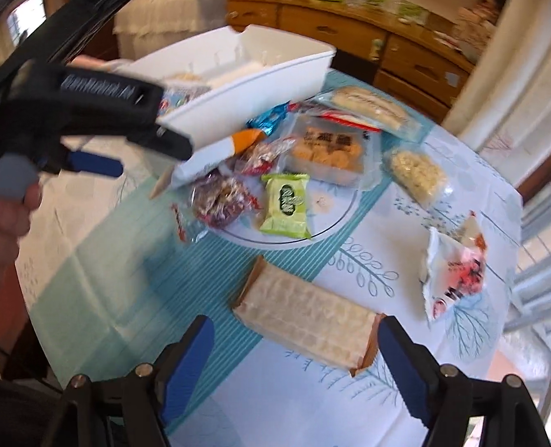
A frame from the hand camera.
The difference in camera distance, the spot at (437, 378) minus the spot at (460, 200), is -22.8 centimeters.
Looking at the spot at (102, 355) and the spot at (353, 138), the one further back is the spot at (353, 138).
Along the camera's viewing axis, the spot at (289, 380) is 17.8 centimeters out.
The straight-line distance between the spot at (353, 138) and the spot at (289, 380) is 25.8 centimeters.
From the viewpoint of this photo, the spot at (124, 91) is 9.2 centimeters away.
